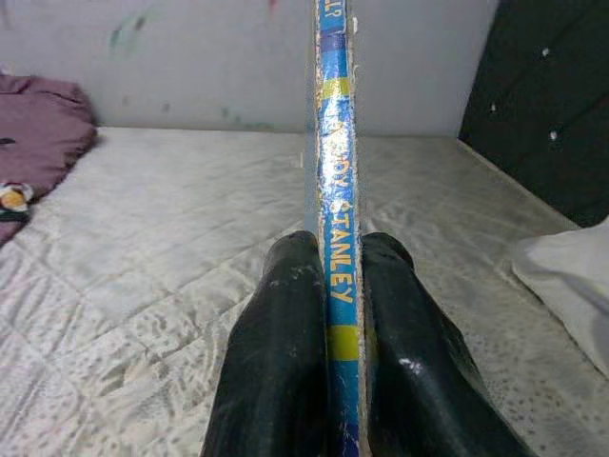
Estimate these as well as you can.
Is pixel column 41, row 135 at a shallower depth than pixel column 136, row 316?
No.
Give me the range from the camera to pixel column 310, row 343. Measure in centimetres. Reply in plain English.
The camera's distance to pixel column 310, row 343 comes out to 6.0cm.
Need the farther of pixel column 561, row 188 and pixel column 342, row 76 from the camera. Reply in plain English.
Comparing how far pixel column 561, row 188 and pixel column 342, row 76 are from the camera, the farther is pixel column 561, row 188.
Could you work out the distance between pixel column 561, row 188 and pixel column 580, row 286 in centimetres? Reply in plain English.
The straight-line distance between pixel column 561, row 188 and pixel column 580, row 286 is 46.2cm.
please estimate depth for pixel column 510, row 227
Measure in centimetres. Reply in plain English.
The camera is separated from pixel column 510, row 227 by 89.4cm.
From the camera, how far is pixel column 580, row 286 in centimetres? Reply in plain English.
The picture puts pixel column 580, row 286 at a depth of 59.1cm.
